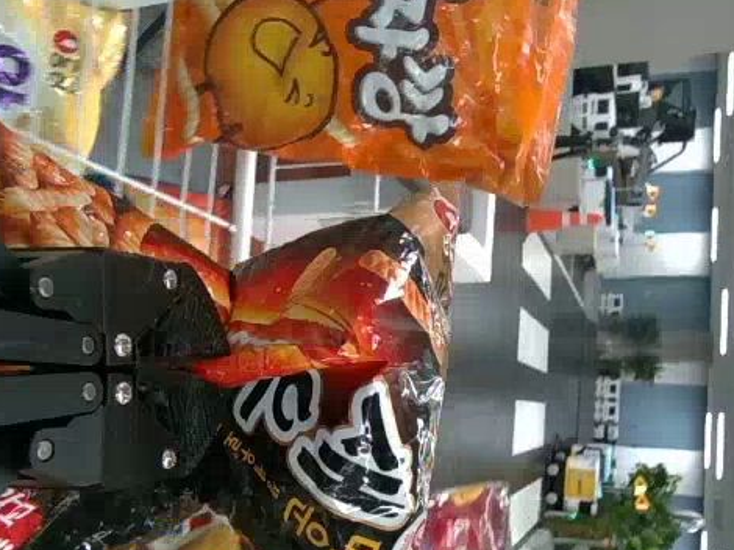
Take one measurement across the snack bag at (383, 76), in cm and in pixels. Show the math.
Physical size ≈ 21.7 cm
Edge pixels: (171, 50), (561, 99)
Size in the image = √((561 - 171)² + (99 - 50)²) = 393 px
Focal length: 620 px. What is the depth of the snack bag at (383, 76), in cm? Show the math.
Distance from the camera = focal length × physical size / size in the image = 620 × 21.7 / 393 = 34.2 cm
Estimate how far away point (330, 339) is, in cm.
18.2
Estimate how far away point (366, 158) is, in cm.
34.2
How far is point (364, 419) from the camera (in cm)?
17.5
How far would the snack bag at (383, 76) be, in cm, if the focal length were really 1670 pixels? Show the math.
Distance from the camera = focal length × physical size / size in the image = 1670 × 21.7 / 393 = 92.2 cm
